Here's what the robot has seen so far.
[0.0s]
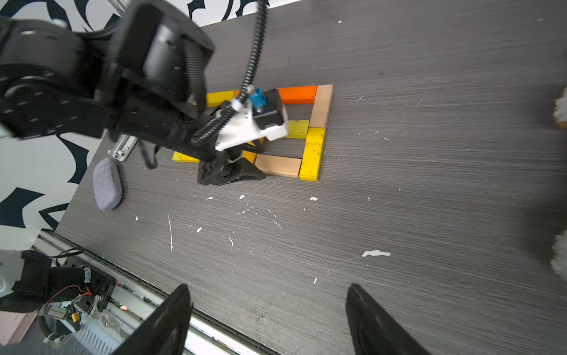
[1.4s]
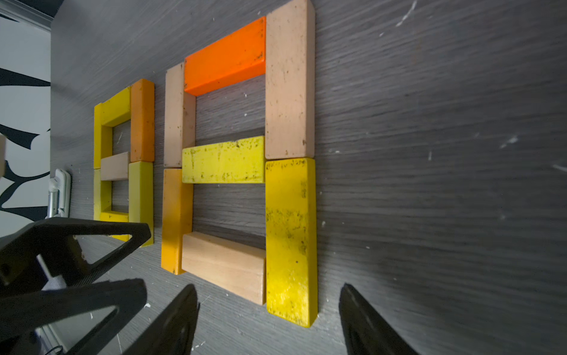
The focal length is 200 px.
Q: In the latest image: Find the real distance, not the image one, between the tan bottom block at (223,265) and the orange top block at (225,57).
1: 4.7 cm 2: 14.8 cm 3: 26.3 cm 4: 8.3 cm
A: 2
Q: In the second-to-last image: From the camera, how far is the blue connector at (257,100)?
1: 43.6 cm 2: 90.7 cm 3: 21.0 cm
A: 3
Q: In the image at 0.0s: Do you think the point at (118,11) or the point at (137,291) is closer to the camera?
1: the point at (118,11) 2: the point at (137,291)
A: 2
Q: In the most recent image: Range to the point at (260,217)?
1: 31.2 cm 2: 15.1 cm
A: 2
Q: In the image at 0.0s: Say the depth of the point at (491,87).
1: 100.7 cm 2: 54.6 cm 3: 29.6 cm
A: 3
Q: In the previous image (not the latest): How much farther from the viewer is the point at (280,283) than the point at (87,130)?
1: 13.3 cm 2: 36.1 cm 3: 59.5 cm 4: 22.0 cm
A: 1
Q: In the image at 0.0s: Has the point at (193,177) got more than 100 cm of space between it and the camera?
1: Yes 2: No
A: 2
